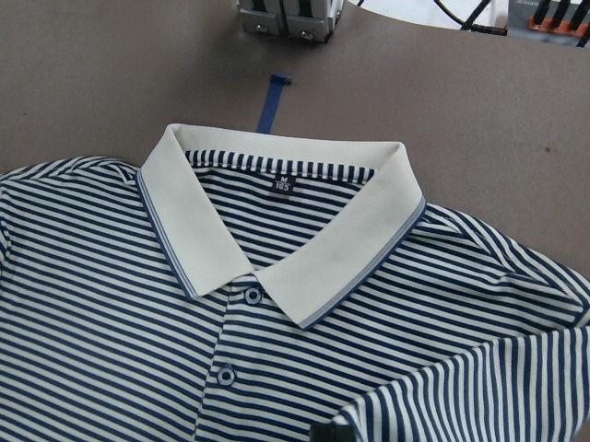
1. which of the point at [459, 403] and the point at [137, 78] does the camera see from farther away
point at [137, 78]
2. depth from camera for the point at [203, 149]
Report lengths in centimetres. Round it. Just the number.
29
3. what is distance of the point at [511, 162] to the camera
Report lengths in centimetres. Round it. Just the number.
28
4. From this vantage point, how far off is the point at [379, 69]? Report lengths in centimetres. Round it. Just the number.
30
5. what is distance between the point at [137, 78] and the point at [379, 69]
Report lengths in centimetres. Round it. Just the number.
18
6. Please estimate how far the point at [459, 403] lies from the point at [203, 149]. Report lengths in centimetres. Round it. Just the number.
22
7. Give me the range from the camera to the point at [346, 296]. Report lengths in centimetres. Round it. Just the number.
26
